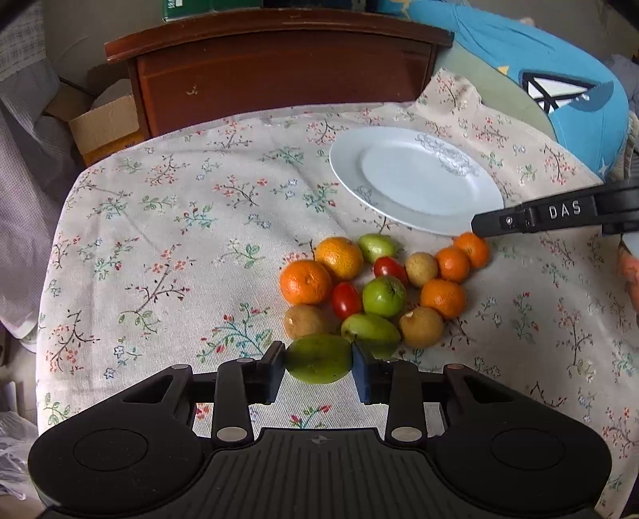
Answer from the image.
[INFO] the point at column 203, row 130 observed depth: 34 centimetres.
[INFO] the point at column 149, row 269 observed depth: 22 centimetres.
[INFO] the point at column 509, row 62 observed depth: 27 centimetres.
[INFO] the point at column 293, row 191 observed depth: 28 centimetres.
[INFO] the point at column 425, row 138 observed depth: 36 centimetres.
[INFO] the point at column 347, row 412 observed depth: 16 centimetres.
